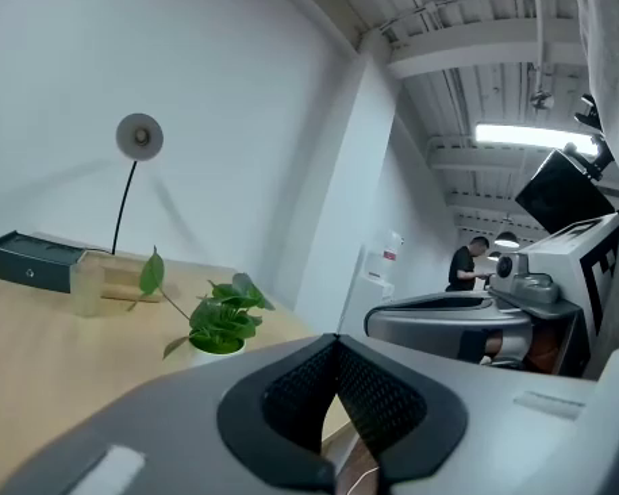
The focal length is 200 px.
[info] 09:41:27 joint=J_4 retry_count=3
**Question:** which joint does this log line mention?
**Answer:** J_4

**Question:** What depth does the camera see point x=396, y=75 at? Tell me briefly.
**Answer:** The camera is 1310 mm from point x=396, y=75.

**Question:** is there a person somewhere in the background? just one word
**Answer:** yes

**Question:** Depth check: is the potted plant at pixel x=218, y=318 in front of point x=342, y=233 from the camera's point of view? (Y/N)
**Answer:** Y

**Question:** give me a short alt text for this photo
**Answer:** gripper camera view of a desk in a white room

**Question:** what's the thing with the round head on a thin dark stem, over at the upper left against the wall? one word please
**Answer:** lamp

